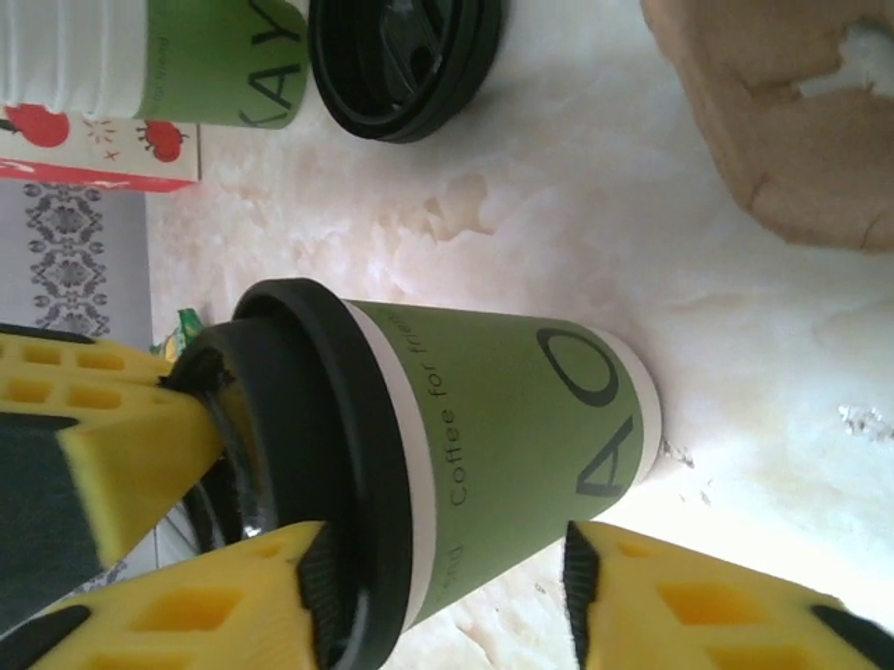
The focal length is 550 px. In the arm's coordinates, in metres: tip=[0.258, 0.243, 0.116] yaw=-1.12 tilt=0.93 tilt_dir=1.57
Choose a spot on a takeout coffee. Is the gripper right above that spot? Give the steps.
Takeout coffee: at (516, 419)
Where the gripper would land: (720, 440)
Offset right in the picture ≈ -0.014 m
Offset up in the picture ≈ 0.015 m
Picture right, in the arm's axes = (cos(yaw), sin(yaw)) = (cos(-1.12), sin(-1.12)) = (0.436, -0.900)
Picture up, in the arm's axes = (-sin(yaw), cos(yaw)) = (0.900, 0.436)
Move = offset right × picture right + offset up × picture up = -0.014 × (0.436, -0.900) + 0.015 × (0.900, 0.436) = (0.007, 0.019) m
Goal = tip + move = (0.258, 0.243) + (0.007, 0.019) = (0.265, 0.262) m
Distance to move = √(0.007² + 0.019²) = 0.02025 m
Lined up (within 0.02 m)? 0.02025 ≥ 0.02, so no
